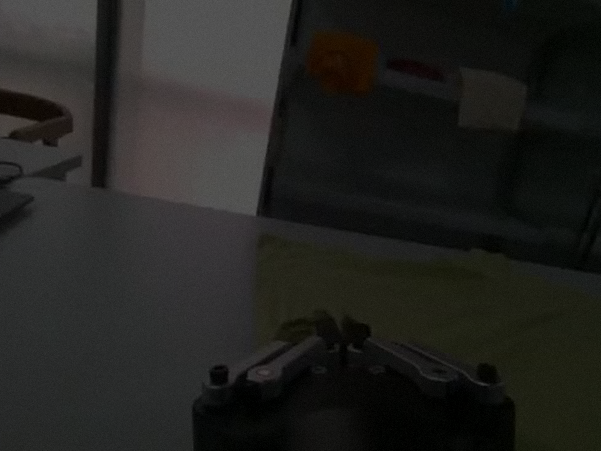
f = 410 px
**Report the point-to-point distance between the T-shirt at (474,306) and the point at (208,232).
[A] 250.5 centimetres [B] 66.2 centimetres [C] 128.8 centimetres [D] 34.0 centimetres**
D

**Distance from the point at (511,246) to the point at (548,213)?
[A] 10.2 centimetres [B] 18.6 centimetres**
B

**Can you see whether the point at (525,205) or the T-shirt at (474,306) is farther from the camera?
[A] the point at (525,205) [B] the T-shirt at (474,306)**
A

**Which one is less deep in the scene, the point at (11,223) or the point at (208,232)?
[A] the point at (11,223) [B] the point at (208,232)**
A

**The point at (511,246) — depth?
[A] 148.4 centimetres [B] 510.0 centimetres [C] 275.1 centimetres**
A

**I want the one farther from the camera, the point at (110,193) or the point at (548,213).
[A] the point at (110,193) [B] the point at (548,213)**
B

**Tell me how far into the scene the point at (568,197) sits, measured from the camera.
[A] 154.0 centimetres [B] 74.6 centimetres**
A

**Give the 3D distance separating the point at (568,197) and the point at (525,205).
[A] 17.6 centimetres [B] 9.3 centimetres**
A

